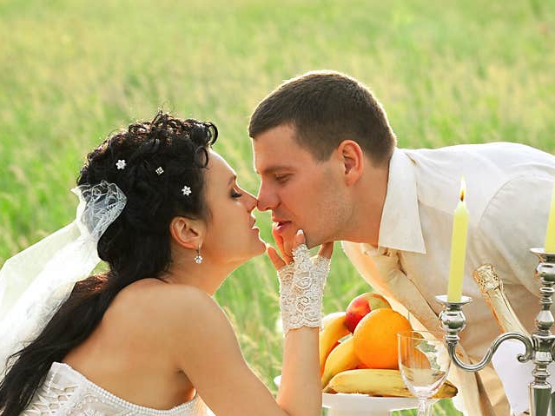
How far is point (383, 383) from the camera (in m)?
2.994
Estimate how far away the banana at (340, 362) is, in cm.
319.7
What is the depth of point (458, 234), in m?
2.244
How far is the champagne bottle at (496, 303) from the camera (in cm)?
268.6
